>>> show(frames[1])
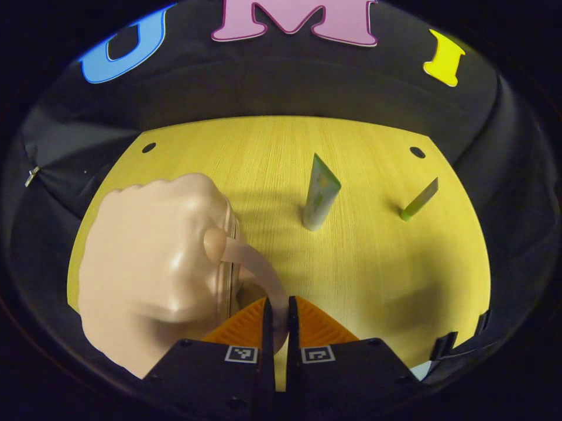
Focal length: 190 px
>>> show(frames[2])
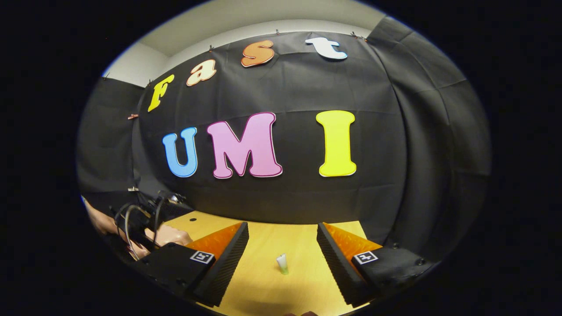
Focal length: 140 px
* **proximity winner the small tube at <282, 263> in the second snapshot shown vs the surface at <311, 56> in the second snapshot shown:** the small tube at <282, 263> in the second snapshot shown
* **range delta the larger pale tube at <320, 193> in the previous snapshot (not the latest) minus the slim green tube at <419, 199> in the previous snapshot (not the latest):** -4.0 cm
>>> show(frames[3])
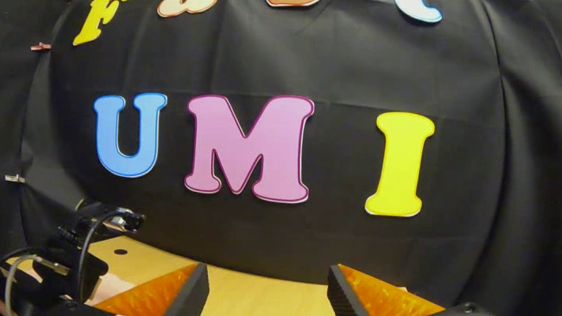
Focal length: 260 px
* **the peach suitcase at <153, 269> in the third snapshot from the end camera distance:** 11.1 cm
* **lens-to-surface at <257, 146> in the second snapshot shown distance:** 60.2 cm
